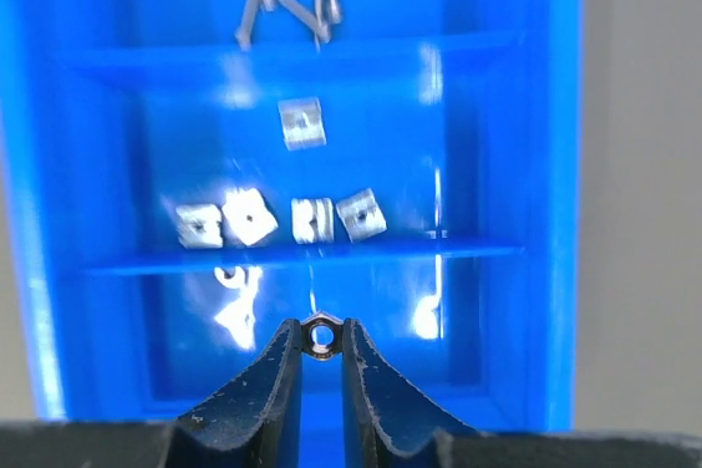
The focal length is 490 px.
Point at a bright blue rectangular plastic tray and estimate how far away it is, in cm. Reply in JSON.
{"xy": [135, 113], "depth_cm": 24.0}
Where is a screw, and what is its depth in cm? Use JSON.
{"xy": [334, 9], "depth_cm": 23.3}
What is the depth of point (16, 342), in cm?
26.2
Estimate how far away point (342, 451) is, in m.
0.210
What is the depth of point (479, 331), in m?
0.259
